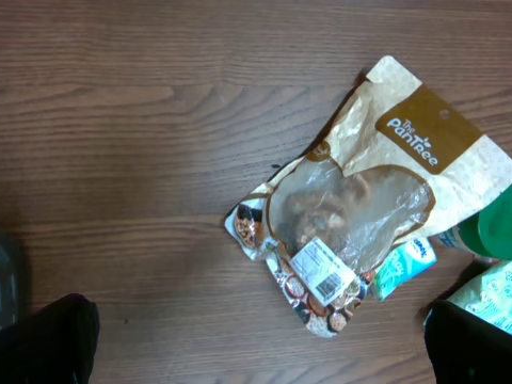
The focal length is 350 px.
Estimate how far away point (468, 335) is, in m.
0.077
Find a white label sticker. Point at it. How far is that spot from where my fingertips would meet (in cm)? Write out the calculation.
Where the fingertips would meet: pixel (256, 315), depth ≈ 9.5 cm
White label sticker: pixel (320, 268), depth ≈ 29.3 cm
Forward = object depth − fingertip depth = 29.3 − 9.5 = 19.8 cm
Right of the fingertips ≈ 5.2 cm
Down from the fingertips ≈ 3.0 cm
Total distance = √(forward² + right² + down²) = √(19.8² + 5.2² + 3.0²) = 20.7 cm
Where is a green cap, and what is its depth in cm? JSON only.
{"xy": [504, 230], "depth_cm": 28.7}
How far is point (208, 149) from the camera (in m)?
0.331
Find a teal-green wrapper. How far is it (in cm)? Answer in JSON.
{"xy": [500, 297], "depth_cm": 34.5}
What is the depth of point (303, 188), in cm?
31.6
